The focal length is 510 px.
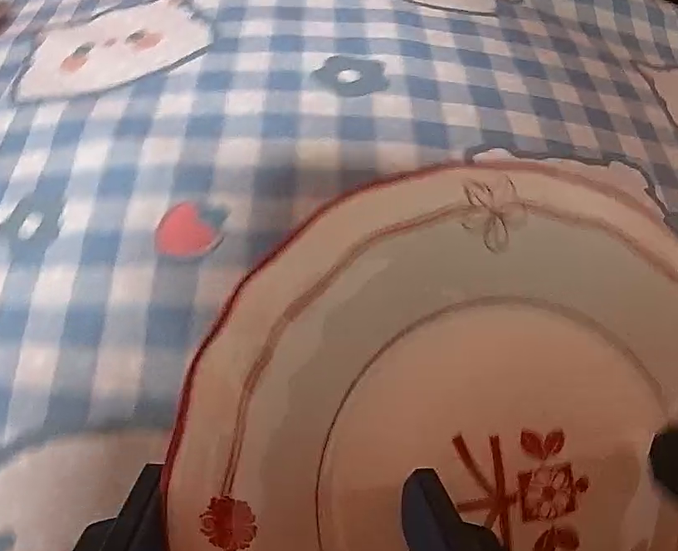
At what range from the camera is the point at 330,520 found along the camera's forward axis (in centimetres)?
11.4

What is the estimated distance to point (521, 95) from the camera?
21.6 centimetres

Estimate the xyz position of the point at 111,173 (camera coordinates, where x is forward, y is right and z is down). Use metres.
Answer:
(0.178, -0.085, -0.041)

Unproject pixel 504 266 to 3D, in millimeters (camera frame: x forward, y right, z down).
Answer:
(141, 47, -3)

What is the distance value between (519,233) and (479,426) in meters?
0.055

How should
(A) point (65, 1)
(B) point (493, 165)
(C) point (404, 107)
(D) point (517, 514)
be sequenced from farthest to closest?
(A) point (65, 1) > (C) point (404, 107) > (B) point (493, 165) > (D) point (517, 514)

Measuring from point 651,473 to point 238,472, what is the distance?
4.64 inches

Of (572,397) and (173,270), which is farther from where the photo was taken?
(173,270)

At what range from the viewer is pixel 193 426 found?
10.4 centimetres

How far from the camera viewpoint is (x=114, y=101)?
0.199 meters

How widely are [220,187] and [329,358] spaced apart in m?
0.083

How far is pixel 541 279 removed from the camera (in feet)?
0.464

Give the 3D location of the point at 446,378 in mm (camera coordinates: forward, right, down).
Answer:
(135, 30, 27)

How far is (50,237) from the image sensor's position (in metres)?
0.163

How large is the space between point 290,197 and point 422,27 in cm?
13.1

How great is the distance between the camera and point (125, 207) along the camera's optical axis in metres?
0.171

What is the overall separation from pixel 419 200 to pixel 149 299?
3.45 inches

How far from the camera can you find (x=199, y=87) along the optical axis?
20.3 centimetres

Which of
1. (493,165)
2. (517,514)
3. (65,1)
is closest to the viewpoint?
(517,514)

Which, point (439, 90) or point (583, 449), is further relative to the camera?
point (439, 90)

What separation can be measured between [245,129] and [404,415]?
124 millimetres

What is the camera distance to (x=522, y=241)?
0.139m
